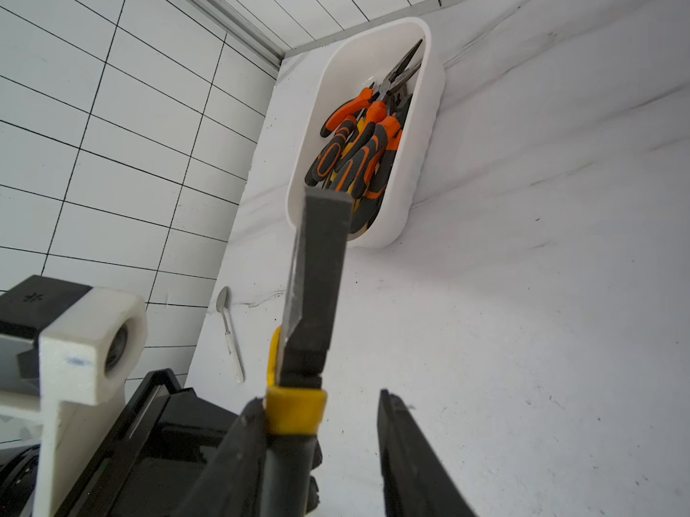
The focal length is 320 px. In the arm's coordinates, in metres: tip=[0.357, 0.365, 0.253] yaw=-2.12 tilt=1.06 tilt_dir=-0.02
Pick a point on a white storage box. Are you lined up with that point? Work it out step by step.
White storage box: pixel (424, 144)
Where the gripper would land if lowered straight down: (325, 413)
Error right in the picture ≈ -0.045 m (as if seen from straight overhead; perspective puts the point's pixel right of the landing spot)
Error up in the picture ≈ 0.230 m
Picture right, in the arm's axes = (cos(yaw), sin(yaw)) = (cos(-2.12), sin(-2.12)) = (-0.522, -0.853)
Picture up, in the arm's axes = (-sin(yaw), cos(yaw)) = (0.853, -0.522)
Move = error right · picture right + error up · picture up = -0.045 · (-0.522, -0.853) + 0.230 · (0.853, -0.522) = (0.220, -0.082) m
Target = tip + move = (0.357, 0.365) + (0.220, -0.082) = (0.577, 0.283) m
Length of the move = √(0.220² + (-0.082)²) = 0.235 m
Lined up (within 0.02 m)? 0.235 ≥ 0.02, so no
